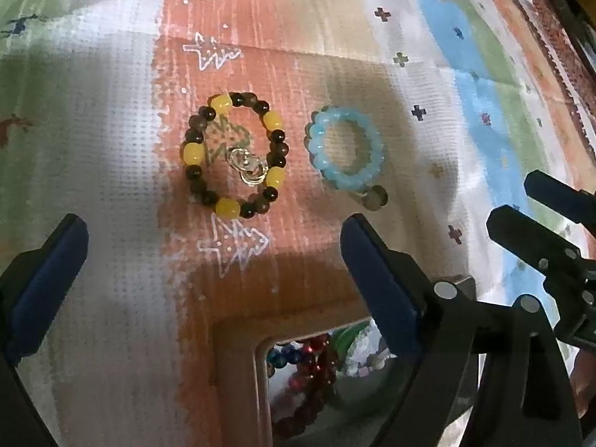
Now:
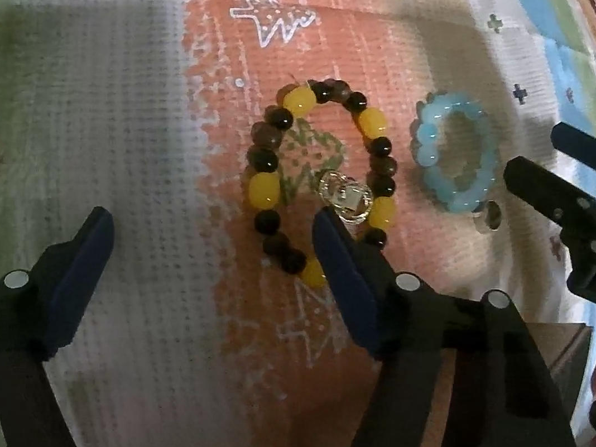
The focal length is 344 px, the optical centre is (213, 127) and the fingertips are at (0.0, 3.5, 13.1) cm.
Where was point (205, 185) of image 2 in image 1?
[157, 149]
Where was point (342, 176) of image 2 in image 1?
[247, 151]
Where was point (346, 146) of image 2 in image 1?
[253, 135]
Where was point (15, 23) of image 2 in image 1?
[46, 41]
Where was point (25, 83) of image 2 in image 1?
[50, 79]
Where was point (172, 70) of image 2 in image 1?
[142, 80]
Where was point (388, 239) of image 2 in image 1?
[280, 196]
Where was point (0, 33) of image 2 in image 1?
[35, 46]
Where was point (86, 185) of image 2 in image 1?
[84, 142]
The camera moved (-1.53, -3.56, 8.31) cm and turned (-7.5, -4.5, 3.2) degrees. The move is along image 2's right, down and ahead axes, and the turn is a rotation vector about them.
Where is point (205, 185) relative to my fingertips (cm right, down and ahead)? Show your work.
Match in image 1: (157, 149)
Lens distortion: small
Corrected for the turn = (157, 149) rotated by (7.5, 4.5, -3.2) degrees = (185, 106)
Parallax in y = 106 - 185 = -79 px
Pixels from centre = 106 - 127 = -21 px
Depth = (focal length * move down - pixels from centre * move ahead) / parallax = (344 * (-3.56) - (-21) * 8.31) / (-79) = (-1224.64 - (-174.51)) / (-79) = -1050.13 / (-79) = 13.3 cm
Right of the camera = (x - centre x) * depth / focal length = (205 - 213) * 13.3 / 344 = -0.3 cm
Down from the camera = (y - centre y) * depth / focal length = (185 - 127) * 13.3 / 344 = 2.2 cm
Offset = (right, down, depth) - fingertips = (-0.3, 2.2, 13.3) - (0.0, 3.5, 13.1) = (-0.3, -1.3, 0.2) cm
Between the fingers? maybe
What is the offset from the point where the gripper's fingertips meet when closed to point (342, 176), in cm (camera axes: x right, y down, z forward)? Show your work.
Match in image 1: (247, 151)
Lens distortion: small
Corrected for the turn = (247, 151) rotated by (7.5, 4.5, -3.2) degrees = (275, 103)
Parallax in y = 103 - 176 = -73 px
Pixels from centre = 103 - 127 = -24 px
Depth = (focal length * move down - pixels from centre * move ahead) / parallax = (344 * (-3.56) - (-24) * 8.31) / (-73) = (-1224.64 - (-199.44)) / (-73) = -1025.2 / (-73) = 14.0 cm
Right of the camera ≈ 5.5 cm
Down from the camera ≈ 2.1 cm
Offset = (right, down, depth) - fingertips = (5.5, 2.1, 14.0) - (0.0, 3.5, 13.1) = (5.5, -1.4, 0.9) cm
Between the fingers? no
